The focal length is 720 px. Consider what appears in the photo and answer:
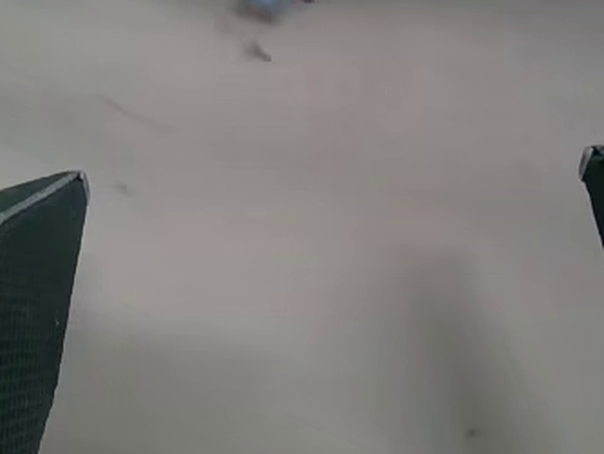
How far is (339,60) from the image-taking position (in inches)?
6.92

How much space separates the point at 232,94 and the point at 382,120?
0.036 metres

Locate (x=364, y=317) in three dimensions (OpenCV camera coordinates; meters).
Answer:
(0.011, 0.016, 0.135)

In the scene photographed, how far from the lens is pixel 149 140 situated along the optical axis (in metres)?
0.159

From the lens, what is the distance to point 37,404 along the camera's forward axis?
0.271 feet

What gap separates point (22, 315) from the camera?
0.251ft

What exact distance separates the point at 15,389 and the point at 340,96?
0.369ft

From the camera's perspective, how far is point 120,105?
0.165 metres

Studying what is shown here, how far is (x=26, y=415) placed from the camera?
7.9 cm

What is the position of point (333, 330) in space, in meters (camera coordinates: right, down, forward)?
(0.006, 0.019, 0.134)

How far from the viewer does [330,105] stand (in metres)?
0.167

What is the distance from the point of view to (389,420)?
125 mm

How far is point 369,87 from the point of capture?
0.560 ft

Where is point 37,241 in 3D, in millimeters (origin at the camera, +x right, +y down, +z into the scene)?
(-31, 2, 82)
